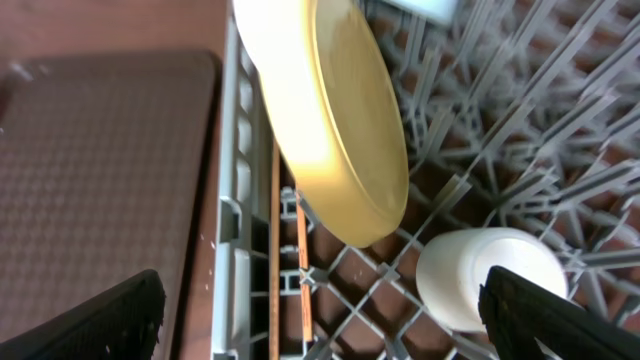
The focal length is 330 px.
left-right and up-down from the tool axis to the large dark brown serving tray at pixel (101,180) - 239 mm to the left; 78 mm down.
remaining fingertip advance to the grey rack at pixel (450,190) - 134 mm.
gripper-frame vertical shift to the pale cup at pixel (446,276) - 66 mm down.
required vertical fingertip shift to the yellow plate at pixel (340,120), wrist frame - 31 mm up.
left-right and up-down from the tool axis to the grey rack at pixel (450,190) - 94 mm to the right; 32 mm down.
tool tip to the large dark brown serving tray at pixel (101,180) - 354 mm.
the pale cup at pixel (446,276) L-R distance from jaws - 79 mm to the right.
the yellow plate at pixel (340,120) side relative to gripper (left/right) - Right.
